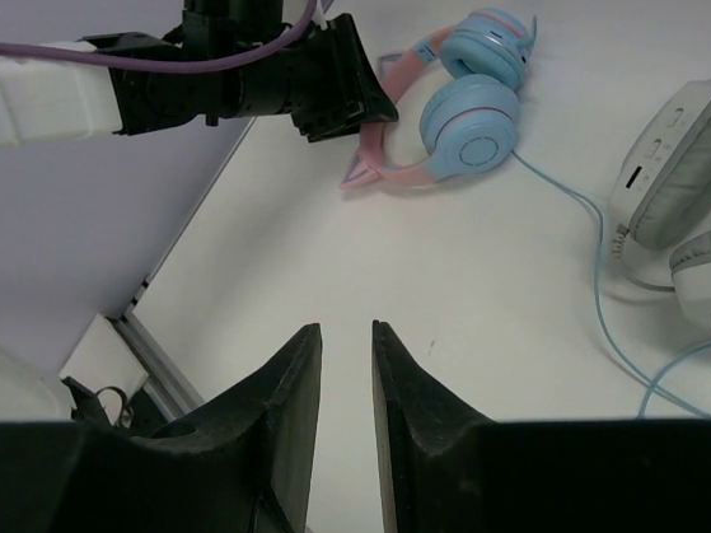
Between the spot at (x=239, y=192) and the spot at (x=578, y=129), which is further from where the shot was taken?
Farther: the spot at (x=239, y=192)
depth of the spot at (x=407, y=126)
About 54.0 cm from the camera.
What distance separates the spot at (x=415, y=279) from the spot at (x=230, y=269)?
Just about 25.8 cm.
Looking at this photo, is the spot at (x=412, y=106) or the spot at (x=165, y=42) farther from where the picture was taken?
It would be the spot at (x=412, y=106).
how far away is the spot at (x=230, y=269) from the camera in this shot
61.5 cm or so.
What distance is the spot at (x=415, y=279) from the camera at?
Somewhere near 46.1 cm.
